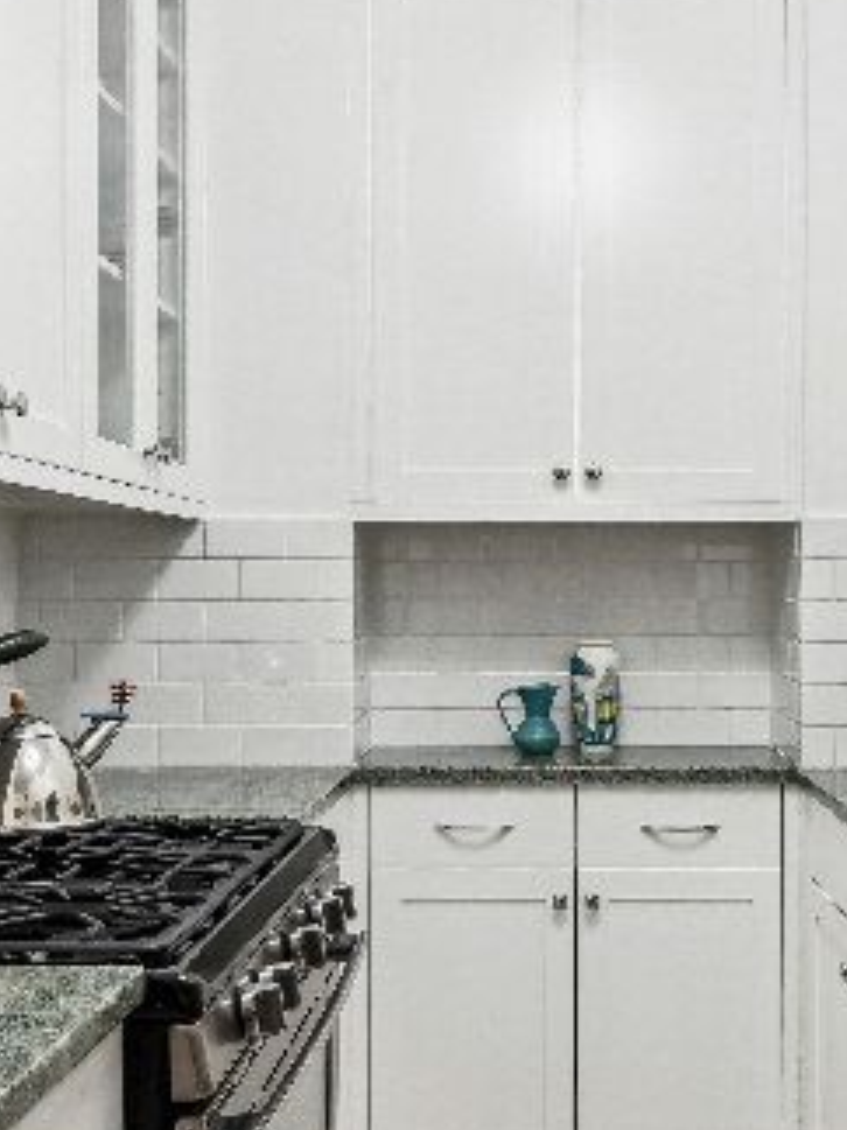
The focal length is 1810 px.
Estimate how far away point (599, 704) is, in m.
3.92
